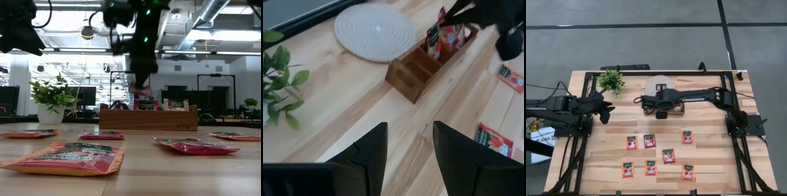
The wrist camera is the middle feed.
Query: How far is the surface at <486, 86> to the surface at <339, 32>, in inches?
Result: Approx. 14.0 in
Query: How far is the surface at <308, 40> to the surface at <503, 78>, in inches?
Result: Approx. 18.2 in
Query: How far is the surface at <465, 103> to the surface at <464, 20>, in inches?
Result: Approx. 6.8 in
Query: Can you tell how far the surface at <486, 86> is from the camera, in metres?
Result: Approx. 0.413 m
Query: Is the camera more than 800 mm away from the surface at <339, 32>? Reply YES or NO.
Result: NO
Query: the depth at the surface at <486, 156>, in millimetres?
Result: Approx. 62 mm
